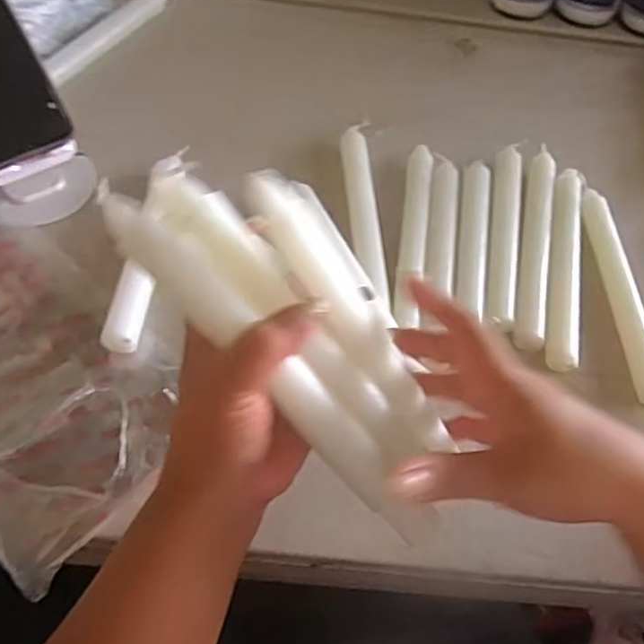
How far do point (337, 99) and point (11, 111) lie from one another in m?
0.28

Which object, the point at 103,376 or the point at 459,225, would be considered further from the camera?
the point at 459,225

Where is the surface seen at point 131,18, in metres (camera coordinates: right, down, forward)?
(-0.193, -0.312, 0.727)

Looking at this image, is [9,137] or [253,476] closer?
[253,476]

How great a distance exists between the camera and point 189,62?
0.69m

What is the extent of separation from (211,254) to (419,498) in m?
0.14

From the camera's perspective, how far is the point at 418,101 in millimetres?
635

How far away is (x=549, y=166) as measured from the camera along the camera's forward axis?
1.859 ft

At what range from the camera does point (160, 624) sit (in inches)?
11.62

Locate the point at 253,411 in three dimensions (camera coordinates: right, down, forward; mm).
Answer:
(-29, 41, 297)

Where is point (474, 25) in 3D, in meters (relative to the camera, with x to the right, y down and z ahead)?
(0.172, -0.325, 0.731)

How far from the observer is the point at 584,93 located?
2.131ft

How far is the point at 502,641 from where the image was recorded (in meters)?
0.53

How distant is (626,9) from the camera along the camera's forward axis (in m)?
0.73

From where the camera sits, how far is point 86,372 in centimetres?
46.4

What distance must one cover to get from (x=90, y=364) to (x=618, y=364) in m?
0.37

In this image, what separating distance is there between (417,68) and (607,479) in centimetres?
51.9

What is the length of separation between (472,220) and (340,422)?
27.4cm

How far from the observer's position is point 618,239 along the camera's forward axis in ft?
1.69

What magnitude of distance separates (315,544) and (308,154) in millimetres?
341

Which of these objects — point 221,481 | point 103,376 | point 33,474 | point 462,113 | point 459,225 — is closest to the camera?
point 221,481

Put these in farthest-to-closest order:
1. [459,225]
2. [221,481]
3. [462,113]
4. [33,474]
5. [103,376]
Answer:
[462,113] > [459,225] > [103,376] > [33,474] > [221,481]

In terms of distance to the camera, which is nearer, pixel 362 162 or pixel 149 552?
pixel 149 552
